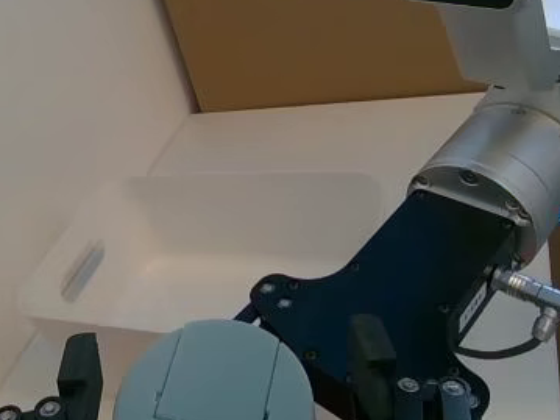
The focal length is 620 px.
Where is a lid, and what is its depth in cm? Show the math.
Location: (216, 403)
Opposite edges: (115, 410), (310, 391)
Apparent size = √((310 − 115)² + (410 − 391)²) = 196 px
True size ≈ 5.1 cm
Depth = focal length × true size / apparent size = 620 × 5.1 / 196 = 16.1 cm
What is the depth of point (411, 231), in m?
0.248
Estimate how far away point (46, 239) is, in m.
0.692
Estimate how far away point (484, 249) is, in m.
0.233
